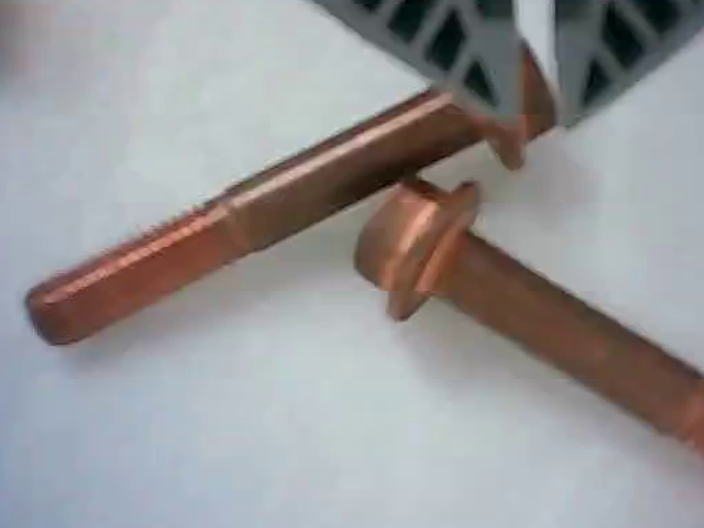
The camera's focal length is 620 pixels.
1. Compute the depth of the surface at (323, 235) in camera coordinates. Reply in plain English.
It's about 18.9 centimetres away.
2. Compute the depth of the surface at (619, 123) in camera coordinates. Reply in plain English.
It's about 17.7 centimetres away.
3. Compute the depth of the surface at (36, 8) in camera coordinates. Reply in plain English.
It's about 15.7 centimetres away.
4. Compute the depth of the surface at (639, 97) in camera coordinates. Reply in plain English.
It's about 17.4 centimetres away.
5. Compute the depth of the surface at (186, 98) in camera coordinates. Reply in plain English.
It's about 17.1 centimetres away.
